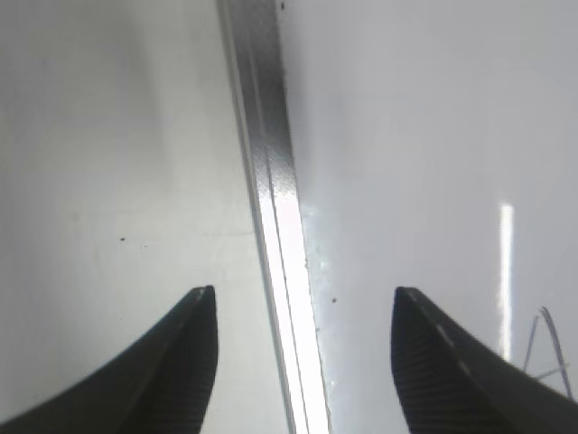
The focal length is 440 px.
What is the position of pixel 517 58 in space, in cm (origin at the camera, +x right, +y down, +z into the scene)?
(9.7, -6.1, 19.1)

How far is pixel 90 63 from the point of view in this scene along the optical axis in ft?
0.539

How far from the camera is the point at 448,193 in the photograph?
0.674ft

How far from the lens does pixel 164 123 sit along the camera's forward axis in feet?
0.576

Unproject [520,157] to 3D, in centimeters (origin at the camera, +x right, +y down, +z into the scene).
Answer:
(10.7, -2.0, 20.6)

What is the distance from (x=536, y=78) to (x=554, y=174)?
0.048 metres

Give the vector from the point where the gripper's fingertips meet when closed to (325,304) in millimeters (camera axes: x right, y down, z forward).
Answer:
(15, 13, 92)

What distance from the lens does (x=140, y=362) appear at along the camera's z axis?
8.2 cm

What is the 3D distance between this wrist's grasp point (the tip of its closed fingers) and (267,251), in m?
0.079

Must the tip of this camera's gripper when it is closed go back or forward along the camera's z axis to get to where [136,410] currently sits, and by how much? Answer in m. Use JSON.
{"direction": "back", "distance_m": 0.053}

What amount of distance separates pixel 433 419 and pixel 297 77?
12.9cm

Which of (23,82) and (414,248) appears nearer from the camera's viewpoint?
(23,82)

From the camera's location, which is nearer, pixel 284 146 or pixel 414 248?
pixel 284 146

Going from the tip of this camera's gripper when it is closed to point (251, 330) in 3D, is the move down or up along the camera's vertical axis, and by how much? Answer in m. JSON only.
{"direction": "down", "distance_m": 0.026}

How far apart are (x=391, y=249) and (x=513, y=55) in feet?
0.322

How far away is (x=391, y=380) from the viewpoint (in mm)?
233

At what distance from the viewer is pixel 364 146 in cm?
19.0

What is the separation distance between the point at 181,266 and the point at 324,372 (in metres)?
0.091

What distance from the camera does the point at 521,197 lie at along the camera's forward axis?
0.700 ft

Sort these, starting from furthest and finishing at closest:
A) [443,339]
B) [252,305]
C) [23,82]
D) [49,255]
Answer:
[252,305], [49,255], [23,82], [443,339]

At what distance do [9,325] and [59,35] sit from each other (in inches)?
4.80

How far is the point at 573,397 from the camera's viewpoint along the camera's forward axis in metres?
0.260

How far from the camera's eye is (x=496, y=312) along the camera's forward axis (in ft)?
0.761

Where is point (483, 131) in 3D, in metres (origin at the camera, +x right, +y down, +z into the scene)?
(0.086, -0.031, 0.199)

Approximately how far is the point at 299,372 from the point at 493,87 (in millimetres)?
160

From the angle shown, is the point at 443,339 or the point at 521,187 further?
the point at 521,187

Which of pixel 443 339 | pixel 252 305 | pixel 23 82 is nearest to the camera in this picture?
pixel 443 339
